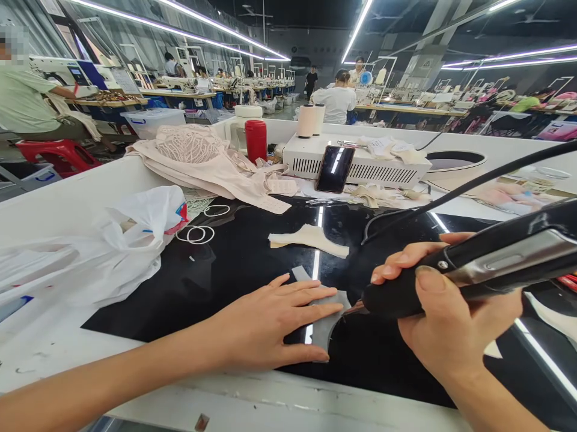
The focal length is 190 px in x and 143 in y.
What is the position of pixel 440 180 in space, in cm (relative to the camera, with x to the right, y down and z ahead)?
(47.0, -14.7, 58.2)

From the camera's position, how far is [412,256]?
0.14 meters

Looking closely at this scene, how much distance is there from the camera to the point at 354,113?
8.861 ft

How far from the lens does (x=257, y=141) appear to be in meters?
0.56

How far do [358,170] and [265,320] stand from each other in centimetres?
50.5

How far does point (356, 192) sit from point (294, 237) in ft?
0.90

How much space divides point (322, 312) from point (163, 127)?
508mm

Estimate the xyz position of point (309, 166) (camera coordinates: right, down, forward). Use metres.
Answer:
(0.062, -0.194, 0.551)

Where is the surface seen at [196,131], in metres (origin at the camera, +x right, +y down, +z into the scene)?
(-0.186, -0.226, 0.373)

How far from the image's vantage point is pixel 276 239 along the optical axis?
34.0cm

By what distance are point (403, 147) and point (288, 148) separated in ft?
1.01

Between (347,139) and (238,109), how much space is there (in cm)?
38.3

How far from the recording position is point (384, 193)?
0.49 m

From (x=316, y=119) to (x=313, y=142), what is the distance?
0.09 meters

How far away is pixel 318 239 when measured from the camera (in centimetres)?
34.9

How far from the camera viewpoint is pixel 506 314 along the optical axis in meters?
0.12

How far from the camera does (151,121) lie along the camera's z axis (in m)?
1.75

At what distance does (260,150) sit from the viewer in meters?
0.59
